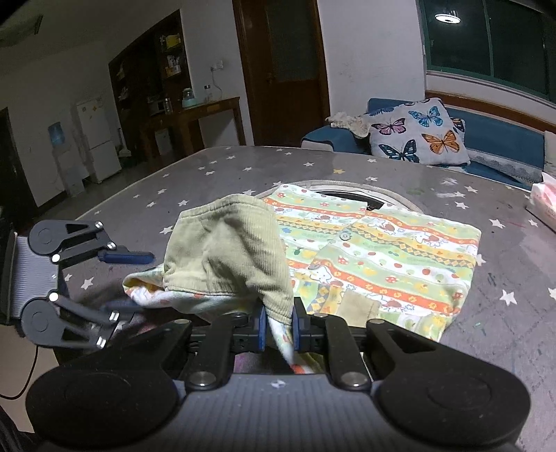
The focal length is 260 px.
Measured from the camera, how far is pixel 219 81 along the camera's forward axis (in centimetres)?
231.2

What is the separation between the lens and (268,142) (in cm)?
251.2

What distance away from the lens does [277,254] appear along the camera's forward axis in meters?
0.131

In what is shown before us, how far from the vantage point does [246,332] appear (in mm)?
92

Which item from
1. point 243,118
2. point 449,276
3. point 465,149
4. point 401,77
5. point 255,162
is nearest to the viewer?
point 449,276

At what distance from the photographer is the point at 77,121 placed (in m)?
2.823

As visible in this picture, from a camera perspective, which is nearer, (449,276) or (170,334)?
(170,334)

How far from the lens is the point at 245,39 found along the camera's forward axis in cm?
188.1

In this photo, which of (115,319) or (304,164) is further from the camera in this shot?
(304,164)

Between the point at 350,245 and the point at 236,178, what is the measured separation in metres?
0.328

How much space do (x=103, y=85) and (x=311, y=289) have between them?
16.471 ft

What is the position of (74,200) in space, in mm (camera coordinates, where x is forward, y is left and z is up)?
(3038, 3117, 629)

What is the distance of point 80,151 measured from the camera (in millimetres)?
3188

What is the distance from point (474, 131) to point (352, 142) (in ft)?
2.971

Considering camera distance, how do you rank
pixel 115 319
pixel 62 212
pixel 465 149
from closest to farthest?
pixel 115 319
pixel 465 149
pixel 62 212

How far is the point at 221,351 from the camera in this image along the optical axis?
0.070 meters

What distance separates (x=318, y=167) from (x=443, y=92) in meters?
1.967

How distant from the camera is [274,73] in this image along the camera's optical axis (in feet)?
7.007

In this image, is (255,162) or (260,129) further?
(260,129)

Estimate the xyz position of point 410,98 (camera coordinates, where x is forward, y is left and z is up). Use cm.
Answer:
(151.7, -98.3, 105.0)

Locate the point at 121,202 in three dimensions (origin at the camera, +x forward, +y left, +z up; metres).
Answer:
(0.548, 0.381, 0.093)

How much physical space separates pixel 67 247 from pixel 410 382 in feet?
0.934

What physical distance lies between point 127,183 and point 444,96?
3.689 metres
